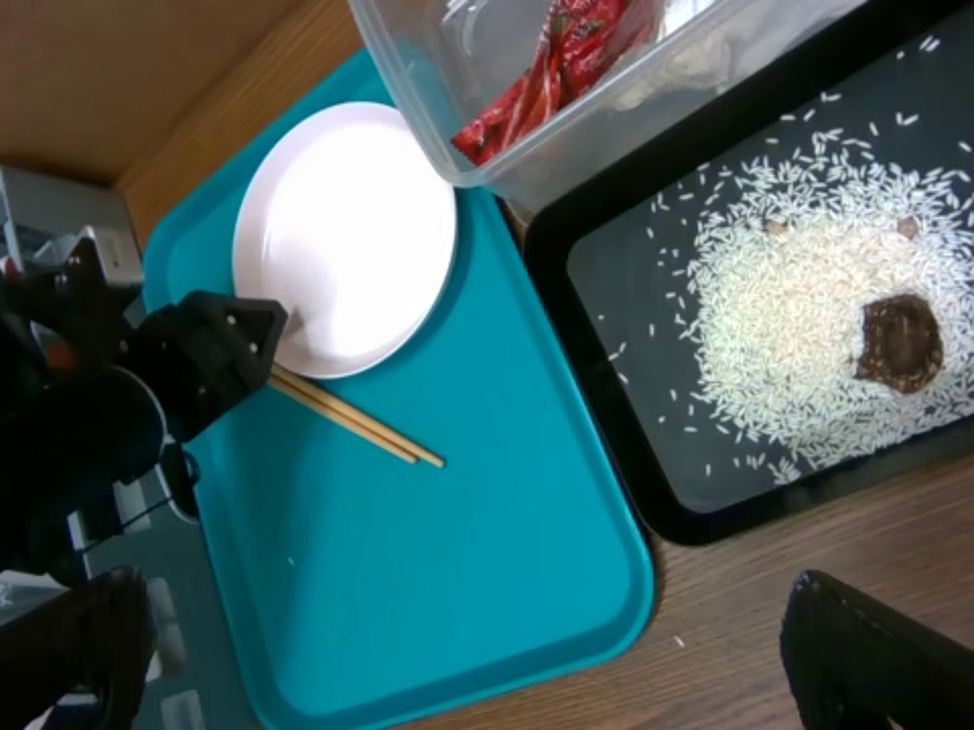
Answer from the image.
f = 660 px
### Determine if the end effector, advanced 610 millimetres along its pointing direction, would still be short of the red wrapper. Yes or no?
No.

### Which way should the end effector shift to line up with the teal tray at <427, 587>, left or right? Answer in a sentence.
Relative to the gripper, the teal tray at <427, 587> is on the left.

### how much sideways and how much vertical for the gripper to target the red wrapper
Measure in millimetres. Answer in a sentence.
The lateral and vertical move bringing the gripper in line with the red wrapper is 48 millimetres to the right and 69 millimetres up.

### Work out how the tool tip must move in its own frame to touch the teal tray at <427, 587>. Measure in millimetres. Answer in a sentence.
In the gripper's own frame, the offset from the fingertips to the teal tray at <427, 587> is 25 millimetres to the left, 226 millimetres down and 242 millimetres forward.

